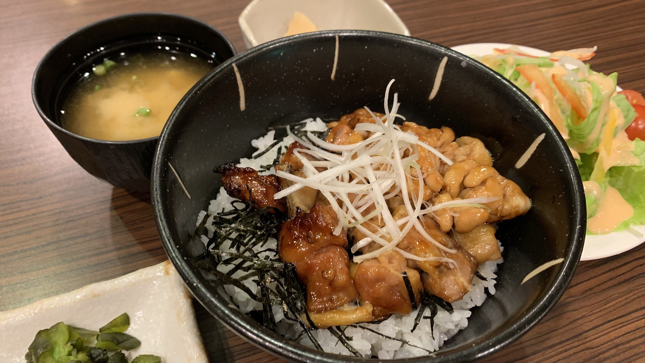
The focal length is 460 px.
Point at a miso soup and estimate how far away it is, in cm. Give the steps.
Position in the image: (130, 95)
Edges: (61, 125), (210, 63)
Size in the image = √((210 − 61)² + (125 − 63)²) = 161 px
True size ≈ 9.1 cm
Depth = focal length × true size ÷ size in the image = 460 × 9.1 ÷ 161 = 26.0 cm
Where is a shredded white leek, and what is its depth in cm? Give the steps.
Position in the image: (373, 182)
Edges: (287, 128), (454, 250)
Size in the image = √((454 − 287)² + (250 − 128)²) = 207 px
True size ≈ 8.9 cm
Depth = focal length × true size ÷ size in the image = 460 × 8.9 ÷ 207 = 19.8 cm
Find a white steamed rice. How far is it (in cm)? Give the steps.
Position in the image: (357, 335)
Edges: (209, 206), (442, 343)
Size in the image = √((442 − 209)² + (343 − 206)²) = 270 px
True size ≈ 11.0 cm
Depth = focal length × true size ÷ size in the image = 460 × 11.0 ÷ 270 = 18.7 cm
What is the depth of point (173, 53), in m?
0.273
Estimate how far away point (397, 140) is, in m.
0.200
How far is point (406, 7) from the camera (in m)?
0.383
